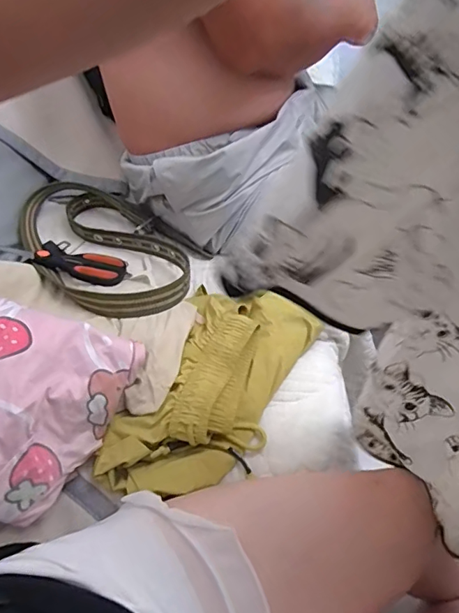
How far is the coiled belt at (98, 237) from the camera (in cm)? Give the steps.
Opposite edges: (32, 193), (172, 308)
True span ≈ 27.1 cm
Apparent span = sqrt((172 - 32)^2 + (308 - 193)^2) = 181 px
Focal length ≈ 490 px
Distance = focal length * true span / apparent span = 490 * 27.1 / 181 = 73.4 cm
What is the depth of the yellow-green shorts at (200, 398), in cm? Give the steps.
Opposite edges: (270, 291), (162, 498)
True span ≈ 28.9 cm
Apparent span = sqrt((270 - 162)^2 + (498 - 291)^2) = 233 px
Distance = focal length * true span / apparent span = 490 * 28.9 / 233 = 60.8 cm
